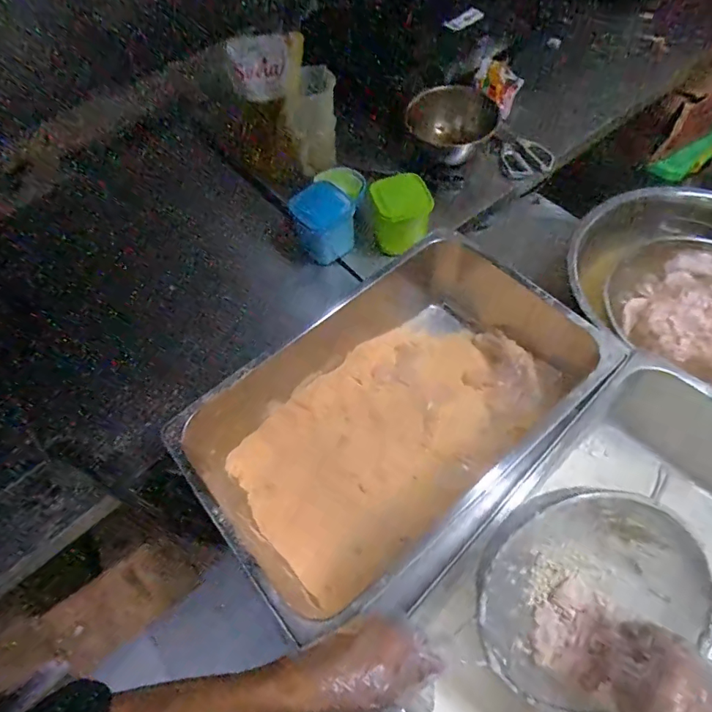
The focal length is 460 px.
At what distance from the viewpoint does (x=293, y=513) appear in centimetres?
69.3

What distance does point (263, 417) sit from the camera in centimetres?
71.2

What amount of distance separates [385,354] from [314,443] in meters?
0.182

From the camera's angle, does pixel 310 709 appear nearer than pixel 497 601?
Yes

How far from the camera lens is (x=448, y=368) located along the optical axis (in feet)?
2.467

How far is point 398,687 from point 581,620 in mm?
228

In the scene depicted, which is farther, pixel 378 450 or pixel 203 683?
pixel 378 450

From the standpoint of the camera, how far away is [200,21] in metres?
0.314

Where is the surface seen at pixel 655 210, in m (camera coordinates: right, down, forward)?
(0.495, -0.240, 0.765)

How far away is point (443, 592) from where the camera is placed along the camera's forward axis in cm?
50.2

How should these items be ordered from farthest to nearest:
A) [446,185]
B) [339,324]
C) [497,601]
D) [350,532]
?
[446,185] > [339,324] > [350,532] > [497,601]

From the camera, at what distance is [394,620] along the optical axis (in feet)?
1.535

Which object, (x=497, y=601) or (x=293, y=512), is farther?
(x=293, y=512)

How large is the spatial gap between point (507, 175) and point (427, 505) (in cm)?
65.4

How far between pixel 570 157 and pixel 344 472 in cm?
78.7

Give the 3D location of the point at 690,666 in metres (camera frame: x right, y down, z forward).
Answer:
(0.298, 0.277, 0.413)

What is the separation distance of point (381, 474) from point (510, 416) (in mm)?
214

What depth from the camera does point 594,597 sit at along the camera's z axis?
506mm

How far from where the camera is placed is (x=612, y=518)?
0.507 meters

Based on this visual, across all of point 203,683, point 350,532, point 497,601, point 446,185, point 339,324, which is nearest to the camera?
point 203,683

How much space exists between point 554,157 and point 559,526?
2.409ft

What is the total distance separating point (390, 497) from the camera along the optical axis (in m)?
0.687

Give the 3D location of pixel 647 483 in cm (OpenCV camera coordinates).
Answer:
(41.8, 18.2, 66.4)
